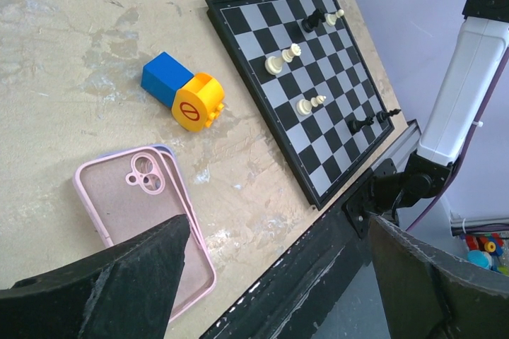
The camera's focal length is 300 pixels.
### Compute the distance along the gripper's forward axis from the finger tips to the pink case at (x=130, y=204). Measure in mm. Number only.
81

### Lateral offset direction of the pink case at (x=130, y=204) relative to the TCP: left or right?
left

